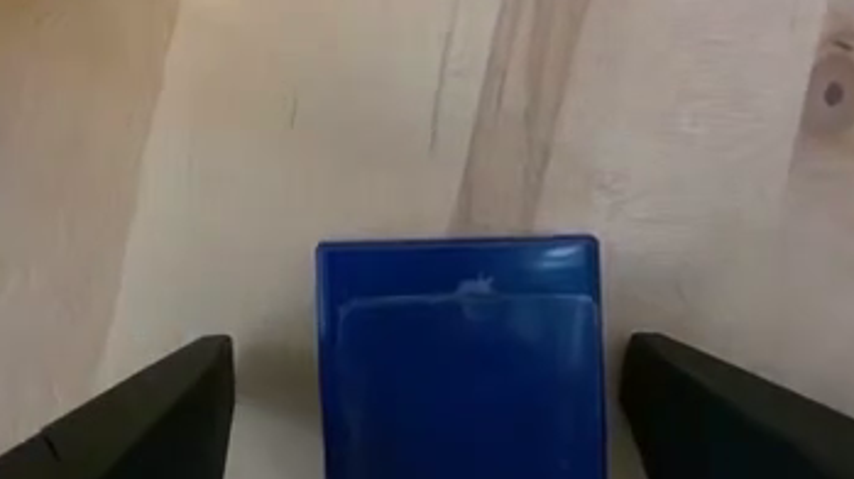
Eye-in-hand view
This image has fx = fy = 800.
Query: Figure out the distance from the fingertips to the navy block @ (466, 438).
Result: Close to 1 inch.
